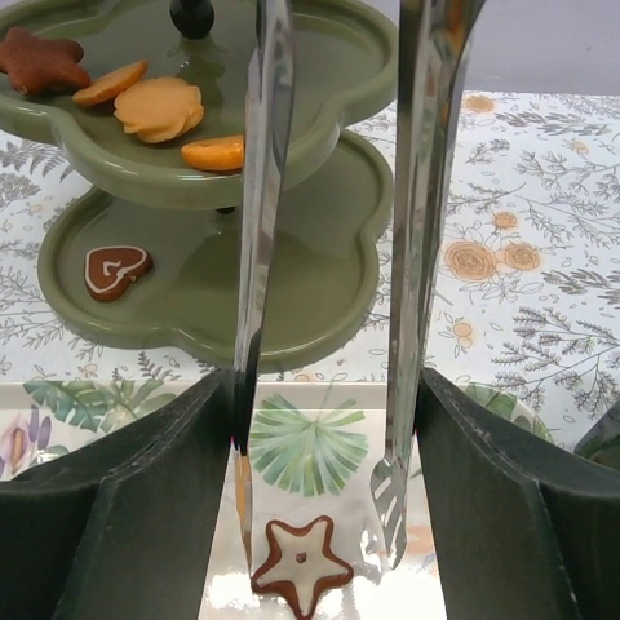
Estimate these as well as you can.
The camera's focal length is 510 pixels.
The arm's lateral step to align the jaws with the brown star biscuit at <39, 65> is 14 cm left.
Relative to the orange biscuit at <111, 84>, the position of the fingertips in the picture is lower.
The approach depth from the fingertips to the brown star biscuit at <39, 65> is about 18 cm.
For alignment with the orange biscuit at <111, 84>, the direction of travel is left.
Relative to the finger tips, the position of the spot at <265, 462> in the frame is lower.
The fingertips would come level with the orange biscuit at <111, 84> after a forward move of 16 cm.
